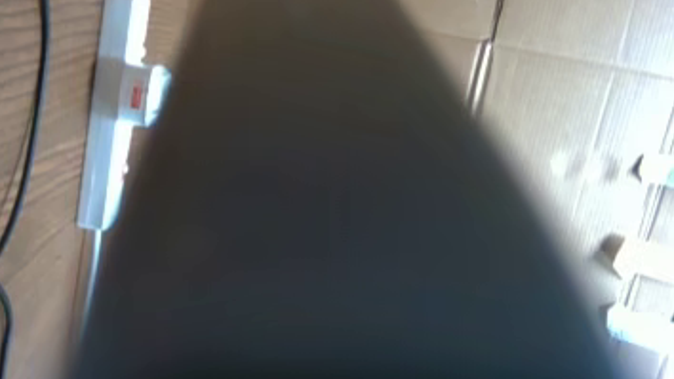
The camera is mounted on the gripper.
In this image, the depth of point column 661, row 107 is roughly 97 centimeters.
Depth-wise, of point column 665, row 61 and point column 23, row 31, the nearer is point column 23, row 31.
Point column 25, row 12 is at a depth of 33 centimeters.
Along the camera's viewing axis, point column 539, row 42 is 93 centimeters out.
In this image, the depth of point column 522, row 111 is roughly 96 centimeters.
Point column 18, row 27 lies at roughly 33 centimeters from the camera.
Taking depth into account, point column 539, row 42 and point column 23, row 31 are 78 centimeters apart.
